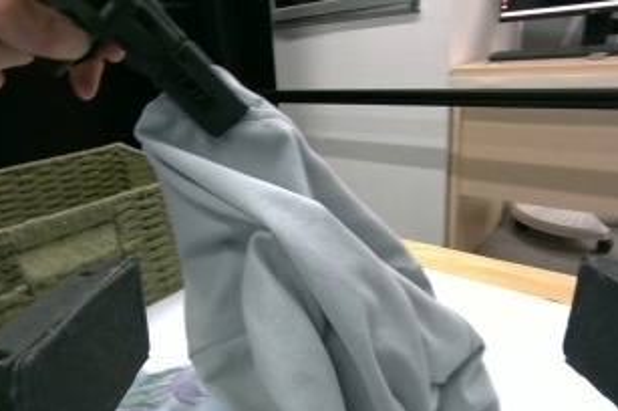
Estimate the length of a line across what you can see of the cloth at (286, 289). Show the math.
Physical size ≈ 13.3 cm
Opposite edges: (188, 336), (397, 238)
Size in pixels = sqrt((397 - 188)^2 + (336 - 238)^2) = 231 px
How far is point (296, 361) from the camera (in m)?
0.185
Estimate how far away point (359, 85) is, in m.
1.487
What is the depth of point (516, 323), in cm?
36.4
